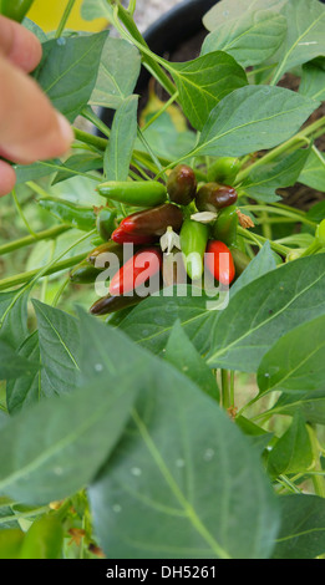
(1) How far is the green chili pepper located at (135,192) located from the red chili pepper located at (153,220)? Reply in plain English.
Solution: Straight-line distance, the green chili pepper located at (135,192) to the red chili pepper located at (153,220): 0.017 meters.
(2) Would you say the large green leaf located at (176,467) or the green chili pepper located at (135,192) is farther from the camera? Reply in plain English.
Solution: Of the pair the large green leaf located at (176,467) and the green chili pepper located at (135,192), the one farther out is the green chili pepper.
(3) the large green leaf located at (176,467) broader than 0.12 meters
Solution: No
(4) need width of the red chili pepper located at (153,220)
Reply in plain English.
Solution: The width of the red chili pepper located at (153,220) is 0.013 meters.
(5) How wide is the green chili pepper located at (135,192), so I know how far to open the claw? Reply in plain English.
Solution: The real-world width of the green chili pepper located at (135,192) is close to 0.012 meters.
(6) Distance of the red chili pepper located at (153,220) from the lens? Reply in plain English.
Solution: Relative to the camera, the red chili pepper located at (153,220) sits at a depth of 0.401 meters.
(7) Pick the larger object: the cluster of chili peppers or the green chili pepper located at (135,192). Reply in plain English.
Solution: The larger object between the cluster of chili peppers and the green chili pepper located at (135,192) turns out to be the cluster of chili peppers.
